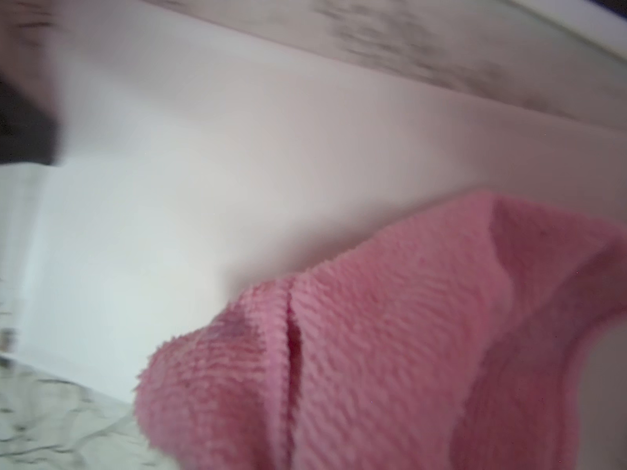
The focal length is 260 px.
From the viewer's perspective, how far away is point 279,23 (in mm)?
102

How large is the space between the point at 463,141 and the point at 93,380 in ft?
0.600

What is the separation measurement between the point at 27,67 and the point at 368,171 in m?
0.154

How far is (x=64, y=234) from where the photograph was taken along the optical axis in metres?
0.106

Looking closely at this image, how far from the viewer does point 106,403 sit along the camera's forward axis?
0.366 ft

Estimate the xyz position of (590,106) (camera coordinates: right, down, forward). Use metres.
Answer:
(0.097, -0.043, 0.106)

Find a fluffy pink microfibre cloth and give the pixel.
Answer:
(401,345)

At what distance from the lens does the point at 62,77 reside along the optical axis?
0.101m

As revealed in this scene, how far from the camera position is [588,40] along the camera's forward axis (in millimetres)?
104

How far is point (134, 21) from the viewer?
10.0 centimetres

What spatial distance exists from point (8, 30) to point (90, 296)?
0.116m

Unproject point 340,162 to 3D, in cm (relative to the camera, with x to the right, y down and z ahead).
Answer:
(1.0, -2.7, 10.5)

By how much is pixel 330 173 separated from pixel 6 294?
158 millimetres

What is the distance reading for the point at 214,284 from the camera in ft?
0.352

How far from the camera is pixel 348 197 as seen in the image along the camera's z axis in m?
0.106
